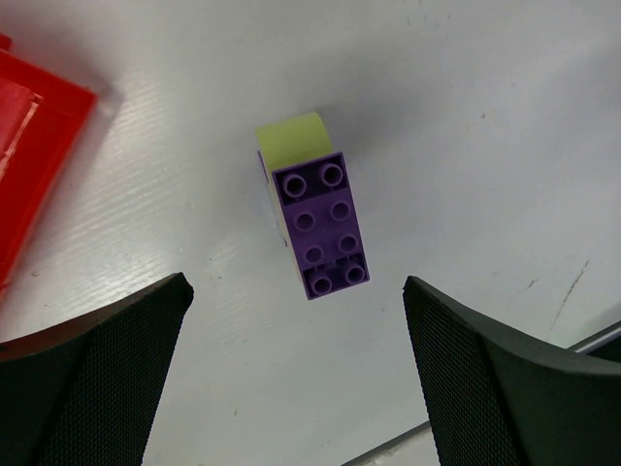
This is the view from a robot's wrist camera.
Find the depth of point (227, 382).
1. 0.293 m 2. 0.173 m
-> 1
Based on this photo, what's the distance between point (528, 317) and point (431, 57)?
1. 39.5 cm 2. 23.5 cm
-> 2
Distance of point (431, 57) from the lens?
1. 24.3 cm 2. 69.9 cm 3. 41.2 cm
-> 1
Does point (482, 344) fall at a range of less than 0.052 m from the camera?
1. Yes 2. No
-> 2
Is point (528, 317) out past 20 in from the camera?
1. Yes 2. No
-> 2
